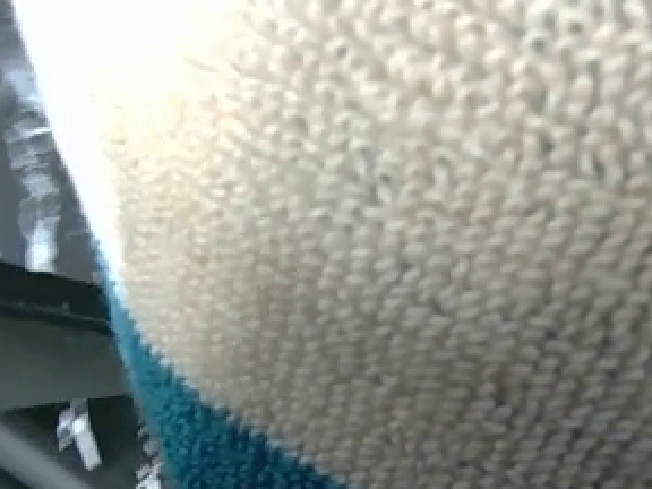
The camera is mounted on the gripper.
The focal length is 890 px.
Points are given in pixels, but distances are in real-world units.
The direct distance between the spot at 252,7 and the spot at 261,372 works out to 25 millimeters.
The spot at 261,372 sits 64 millimeters from the camera.
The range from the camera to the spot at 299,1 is 53 millimeters.
